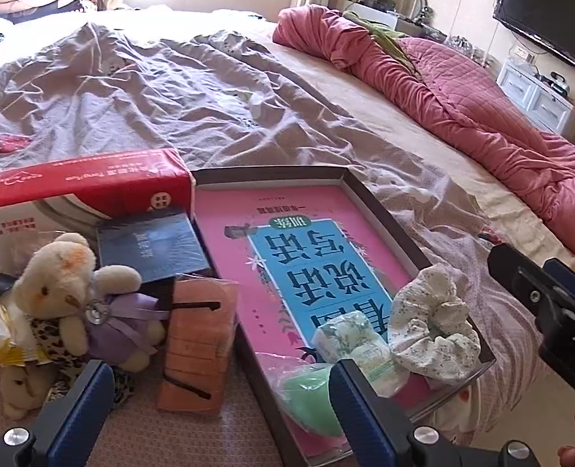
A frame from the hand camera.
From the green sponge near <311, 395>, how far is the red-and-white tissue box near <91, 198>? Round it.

~21 centimeters

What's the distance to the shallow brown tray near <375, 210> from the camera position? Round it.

~42 centimeters

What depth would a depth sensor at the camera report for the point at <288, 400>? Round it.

~20 centimeters

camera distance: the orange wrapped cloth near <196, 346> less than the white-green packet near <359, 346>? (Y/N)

Y

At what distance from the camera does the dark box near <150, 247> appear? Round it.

~23 centimeters

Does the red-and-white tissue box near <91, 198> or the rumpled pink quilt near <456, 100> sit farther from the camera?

the rumpled pink quilt

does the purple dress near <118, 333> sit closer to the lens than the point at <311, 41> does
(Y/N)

Y

